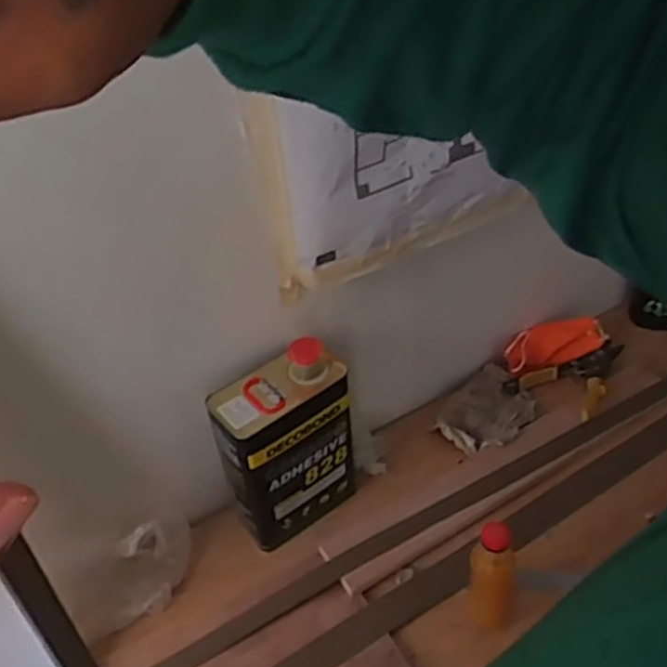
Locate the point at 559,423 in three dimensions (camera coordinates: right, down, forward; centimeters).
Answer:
(34.0, 13.5, 108.1)

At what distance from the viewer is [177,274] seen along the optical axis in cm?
82.5

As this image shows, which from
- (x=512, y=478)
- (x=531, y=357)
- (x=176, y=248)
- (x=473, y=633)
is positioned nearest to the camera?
(x=176, y=248)

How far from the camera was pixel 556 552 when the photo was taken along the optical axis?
94.5 cm

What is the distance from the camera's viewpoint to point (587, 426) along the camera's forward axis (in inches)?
41.86

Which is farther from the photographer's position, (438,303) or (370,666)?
(438,303)

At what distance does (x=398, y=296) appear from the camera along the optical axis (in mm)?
977

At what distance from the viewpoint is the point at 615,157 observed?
1.005ft

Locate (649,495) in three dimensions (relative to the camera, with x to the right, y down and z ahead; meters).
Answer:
(0.440, 0.225, 0.999)

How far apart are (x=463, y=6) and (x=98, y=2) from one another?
126 millimetres

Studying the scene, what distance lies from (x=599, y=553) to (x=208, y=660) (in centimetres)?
51.7

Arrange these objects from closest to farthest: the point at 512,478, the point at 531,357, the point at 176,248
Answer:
the point at 176,248 < the point at 512,478 < the point at 531,357

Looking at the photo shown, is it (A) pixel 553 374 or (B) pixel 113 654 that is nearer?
(B) pixel 113 654

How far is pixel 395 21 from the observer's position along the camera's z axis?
22.9 cm

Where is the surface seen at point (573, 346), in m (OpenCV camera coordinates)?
(0.392, 0.022, 1.171)

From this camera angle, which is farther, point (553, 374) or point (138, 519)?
point (553, 374)

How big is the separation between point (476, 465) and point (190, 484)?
403 millimetres

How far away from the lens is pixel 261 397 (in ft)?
2.844

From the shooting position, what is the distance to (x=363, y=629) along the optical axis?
2.923 ft

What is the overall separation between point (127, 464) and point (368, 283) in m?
0.380

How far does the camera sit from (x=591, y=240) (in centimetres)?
36.7

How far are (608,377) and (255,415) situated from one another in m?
0.600

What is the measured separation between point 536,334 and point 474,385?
0.132 m
